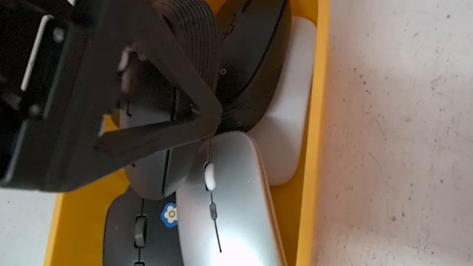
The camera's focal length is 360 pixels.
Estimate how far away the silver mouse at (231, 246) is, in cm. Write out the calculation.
Physical size ≈ 5.5 cm
Opposite edges: (182, 258), (279, 236)
Size in the image = √((279 - 182)² + (258 - 236)²) = 99 px
Depth = focal length · physical size / size in the image = 360 · 5.5 / 99 = 20.0 cm
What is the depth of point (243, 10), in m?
0.223
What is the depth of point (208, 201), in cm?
19.1
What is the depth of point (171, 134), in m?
0.148
